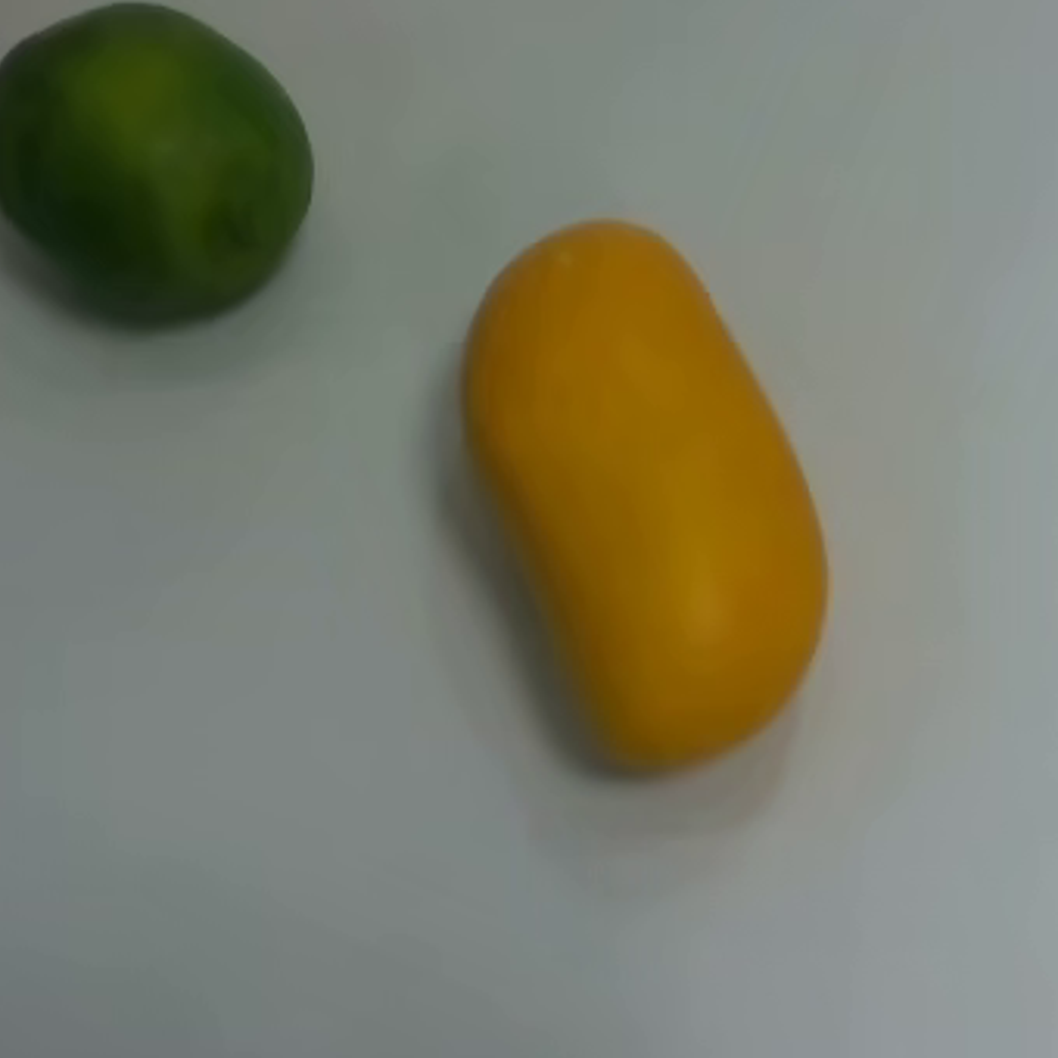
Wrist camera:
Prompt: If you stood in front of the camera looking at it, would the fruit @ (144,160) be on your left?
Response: no

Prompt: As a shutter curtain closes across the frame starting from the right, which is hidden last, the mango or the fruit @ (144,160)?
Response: the fruit

